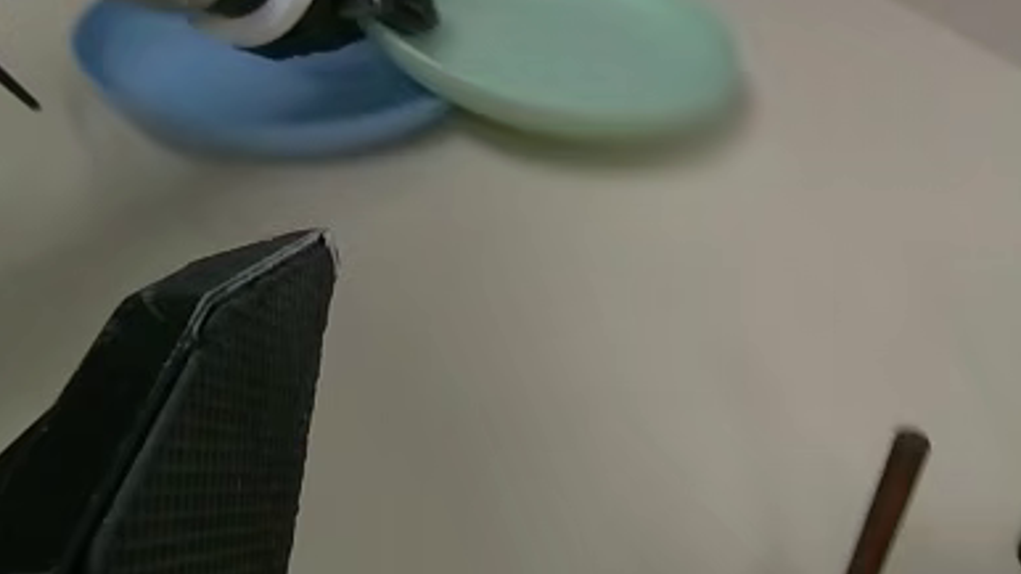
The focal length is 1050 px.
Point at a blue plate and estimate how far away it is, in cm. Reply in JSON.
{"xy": [202, 93], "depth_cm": 45.1}
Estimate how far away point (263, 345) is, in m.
0.082
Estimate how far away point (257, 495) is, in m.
0.079
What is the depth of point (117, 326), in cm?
7.4
